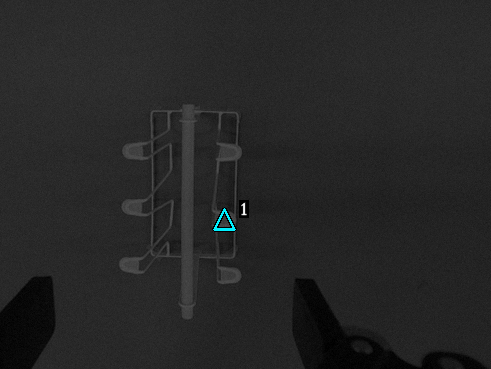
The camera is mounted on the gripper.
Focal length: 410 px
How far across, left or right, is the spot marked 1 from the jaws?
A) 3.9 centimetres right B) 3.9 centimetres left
A) 3.9 centimetres right

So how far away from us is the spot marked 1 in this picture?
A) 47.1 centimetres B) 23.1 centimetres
A) 47.1 centimetres

